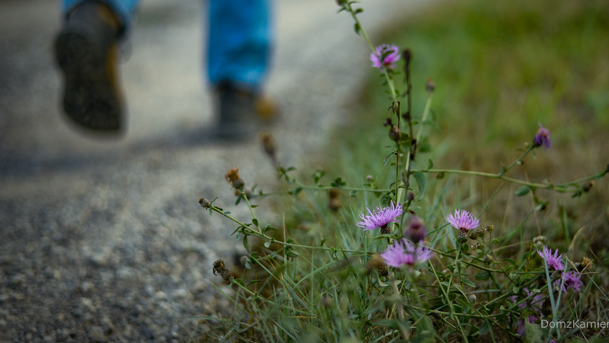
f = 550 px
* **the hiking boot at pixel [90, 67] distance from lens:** 113.2 centimetres
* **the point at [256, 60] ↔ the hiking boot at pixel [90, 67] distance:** 41.5 centimetres
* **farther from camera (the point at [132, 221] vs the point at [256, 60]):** The point at [256, 60]
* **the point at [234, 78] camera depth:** 137.9 centimetres
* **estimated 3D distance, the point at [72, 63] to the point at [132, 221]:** 36.9 centimetres
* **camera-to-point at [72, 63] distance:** 112.0 centimetres
